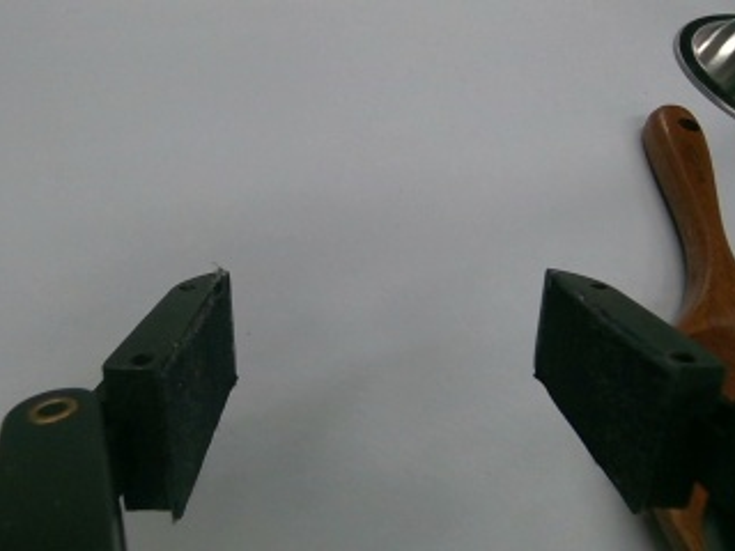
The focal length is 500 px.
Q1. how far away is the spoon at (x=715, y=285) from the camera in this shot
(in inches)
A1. 7 inches

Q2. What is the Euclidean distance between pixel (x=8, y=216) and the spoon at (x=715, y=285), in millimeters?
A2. 240 millimeters

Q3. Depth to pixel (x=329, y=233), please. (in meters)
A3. 0.18 meters

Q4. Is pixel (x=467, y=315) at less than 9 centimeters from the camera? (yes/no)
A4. No

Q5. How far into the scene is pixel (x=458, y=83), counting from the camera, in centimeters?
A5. 24 centimeters

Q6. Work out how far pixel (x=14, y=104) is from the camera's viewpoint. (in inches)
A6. 8 inches

